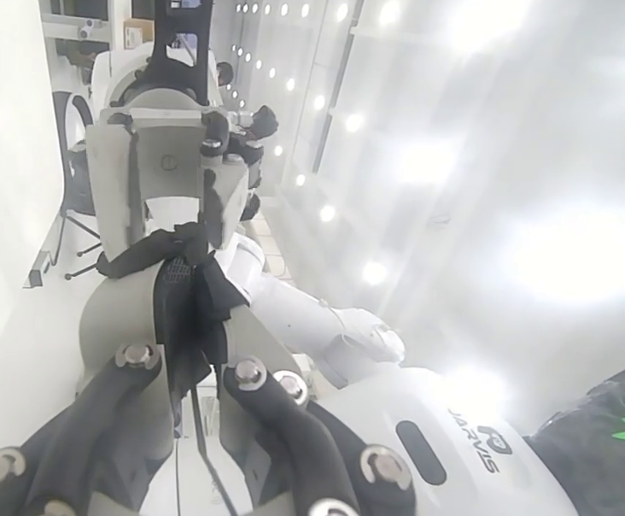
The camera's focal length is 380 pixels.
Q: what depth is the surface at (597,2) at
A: Its depth is about 403.0cm.
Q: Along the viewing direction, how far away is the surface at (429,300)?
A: It's 519.3cm away.
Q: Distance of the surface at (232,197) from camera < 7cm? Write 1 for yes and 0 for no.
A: 0
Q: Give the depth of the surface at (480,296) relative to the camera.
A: It's roughly 476.5cm from the lens.
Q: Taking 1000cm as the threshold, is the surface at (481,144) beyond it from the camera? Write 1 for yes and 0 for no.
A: 0
